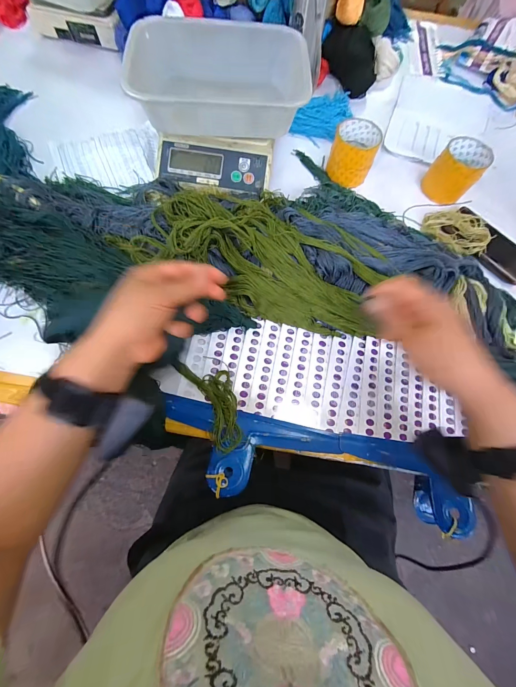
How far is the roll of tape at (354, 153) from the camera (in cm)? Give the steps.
Endpoints: (365, 119), (340, 186)
Physical span: about 13.6 cm
Apparent span = sqrt((365 - 340)^2 + (186 - 119)^2) = 72 px
Focal length: about 280 px
Distance from the camera = focal length * physical span / apparent span = 280 * 13.6 / 72 = 52.9 cm
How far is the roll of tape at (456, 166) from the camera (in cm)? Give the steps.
Endpoints: (480, 140), (432, 202)
Physical span: about 14.7 cm
Apparent span = sqrt((480 - 432)^2 + (202 - 140)^2) = 78 px
Distance from the camera = focal length * physical span / apparent span = 280 * 14.7 / 78 = 52.8 cm
